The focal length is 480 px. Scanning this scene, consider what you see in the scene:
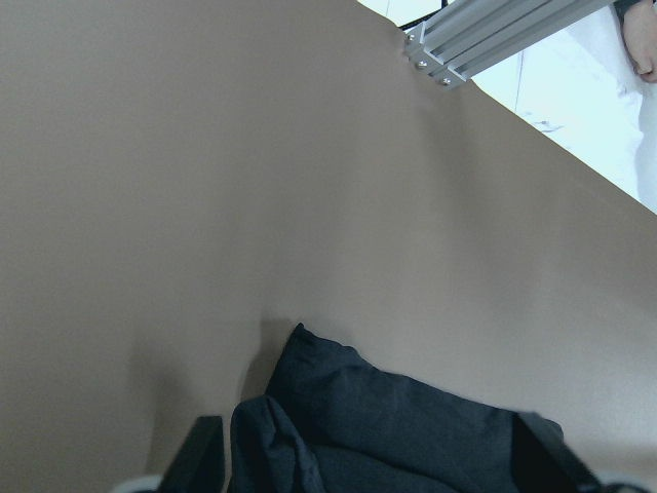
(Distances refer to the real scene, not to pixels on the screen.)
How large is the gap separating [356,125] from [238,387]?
0.219 metres

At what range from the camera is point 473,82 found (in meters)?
0.481

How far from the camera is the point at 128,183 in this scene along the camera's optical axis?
11.02 inches

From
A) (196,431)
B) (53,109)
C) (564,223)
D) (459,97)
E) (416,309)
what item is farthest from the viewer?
(564,223)

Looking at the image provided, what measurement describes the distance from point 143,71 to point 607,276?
0.563 meters

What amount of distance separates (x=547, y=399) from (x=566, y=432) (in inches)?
1.93

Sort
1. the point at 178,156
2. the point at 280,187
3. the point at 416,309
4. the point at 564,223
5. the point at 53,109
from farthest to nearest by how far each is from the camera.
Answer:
the point at 564,223, the point at 416,309, the point at 280,187, the point at 178,156, the point at 53,109

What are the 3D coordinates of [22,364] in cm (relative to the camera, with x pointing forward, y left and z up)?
(23.6, 15.2, -5.7)

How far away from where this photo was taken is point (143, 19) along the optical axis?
302mm

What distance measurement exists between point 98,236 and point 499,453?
365 millimetres

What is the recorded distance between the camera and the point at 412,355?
1.248 ft

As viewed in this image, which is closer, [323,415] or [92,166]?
[92,166]

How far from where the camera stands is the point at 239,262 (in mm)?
310

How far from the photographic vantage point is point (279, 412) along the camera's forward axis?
1.006ft

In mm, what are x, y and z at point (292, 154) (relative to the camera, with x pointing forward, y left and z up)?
(346, 27, 68)

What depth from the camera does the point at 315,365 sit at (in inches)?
12.91

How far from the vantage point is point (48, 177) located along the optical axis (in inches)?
10.11

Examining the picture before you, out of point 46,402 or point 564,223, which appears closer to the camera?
point 46,402

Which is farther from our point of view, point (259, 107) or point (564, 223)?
point (564, 223)

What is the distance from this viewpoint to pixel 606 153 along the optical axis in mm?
729

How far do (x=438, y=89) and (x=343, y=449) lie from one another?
0.325 meters

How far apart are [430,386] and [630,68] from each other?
81.2 cm

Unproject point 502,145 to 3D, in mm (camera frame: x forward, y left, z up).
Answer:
(494, -179, 107)
